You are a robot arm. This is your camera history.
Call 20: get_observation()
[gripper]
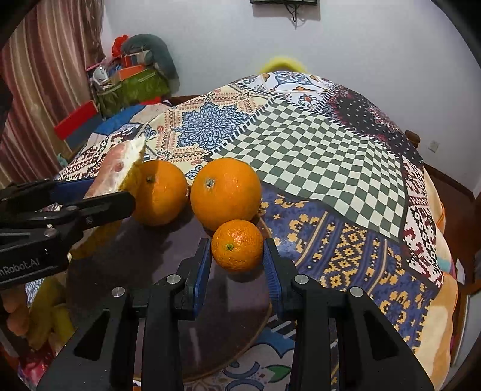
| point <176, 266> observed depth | 0.148 meters |
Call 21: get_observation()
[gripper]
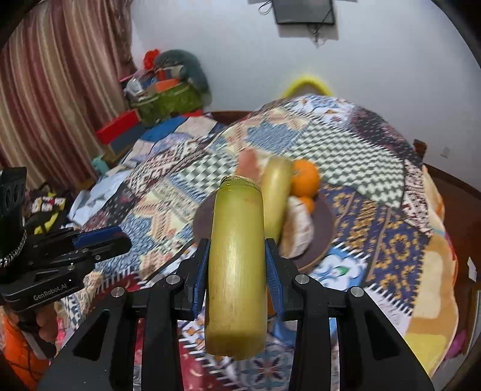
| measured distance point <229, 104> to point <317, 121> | 1.306 meters |
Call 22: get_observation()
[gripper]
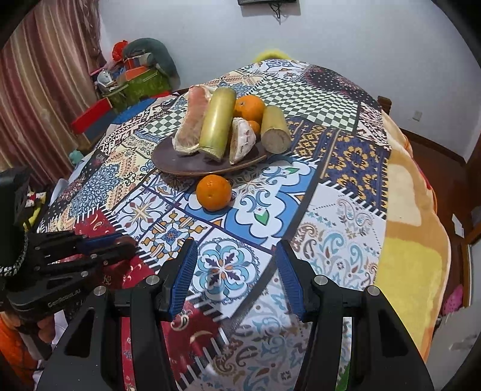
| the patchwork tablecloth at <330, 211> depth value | 0.169 meters |
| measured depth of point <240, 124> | 0.225 meters |
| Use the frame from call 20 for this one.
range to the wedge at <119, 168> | 0.120 meters |
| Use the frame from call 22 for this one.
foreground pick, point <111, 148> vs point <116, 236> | point <116, 236> |
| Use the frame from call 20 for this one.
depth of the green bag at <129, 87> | 1.036 meters |
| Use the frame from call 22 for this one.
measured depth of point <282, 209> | 0.179 meters |
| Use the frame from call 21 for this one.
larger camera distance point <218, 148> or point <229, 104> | point <229, 104> |
